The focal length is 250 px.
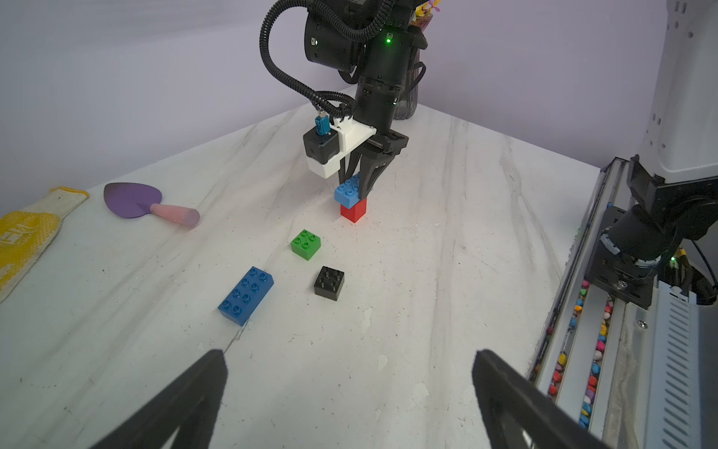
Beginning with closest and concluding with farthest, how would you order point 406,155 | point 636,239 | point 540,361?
point 540,361 < point 636,239 < point 406,155

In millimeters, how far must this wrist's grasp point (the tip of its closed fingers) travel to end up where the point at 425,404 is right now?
222

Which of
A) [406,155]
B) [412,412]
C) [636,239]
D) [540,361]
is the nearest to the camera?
[412,412]

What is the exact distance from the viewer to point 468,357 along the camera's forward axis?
0.961 ft

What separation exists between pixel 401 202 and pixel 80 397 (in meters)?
0.471

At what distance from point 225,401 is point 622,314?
19.61 inches

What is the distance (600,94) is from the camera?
0.568 metres

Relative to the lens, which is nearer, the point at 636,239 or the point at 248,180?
the point at 636,239

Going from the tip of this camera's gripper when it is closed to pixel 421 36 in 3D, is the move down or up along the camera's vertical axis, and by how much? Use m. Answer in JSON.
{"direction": "up", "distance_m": 0.251}

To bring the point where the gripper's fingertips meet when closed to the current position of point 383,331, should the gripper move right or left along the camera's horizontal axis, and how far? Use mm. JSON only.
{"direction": "right", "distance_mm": 35}

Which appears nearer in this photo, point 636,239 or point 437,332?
point 437,332

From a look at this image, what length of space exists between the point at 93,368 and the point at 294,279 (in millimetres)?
229

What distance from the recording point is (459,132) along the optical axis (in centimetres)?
66.7

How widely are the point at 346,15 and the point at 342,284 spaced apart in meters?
0.294

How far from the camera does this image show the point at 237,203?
1.501ft

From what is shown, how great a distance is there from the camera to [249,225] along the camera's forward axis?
1.388 feet

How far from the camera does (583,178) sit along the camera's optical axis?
1.779 feet

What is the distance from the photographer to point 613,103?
1.844ft

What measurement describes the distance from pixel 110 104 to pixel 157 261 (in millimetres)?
322

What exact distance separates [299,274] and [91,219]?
1.227ft

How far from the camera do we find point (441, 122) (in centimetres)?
70.0

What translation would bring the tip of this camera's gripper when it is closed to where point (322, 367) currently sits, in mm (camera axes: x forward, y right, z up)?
(186, -36, -103)

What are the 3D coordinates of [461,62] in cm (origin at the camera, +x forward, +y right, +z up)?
(70.5, 30.0, 41.7)

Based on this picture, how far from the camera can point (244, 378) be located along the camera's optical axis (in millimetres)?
273

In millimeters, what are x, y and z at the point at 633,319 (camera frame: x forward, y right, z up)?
(330, 366, -121)

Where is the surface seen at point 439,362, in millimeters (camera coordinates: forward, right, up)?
(289, 97, -152)
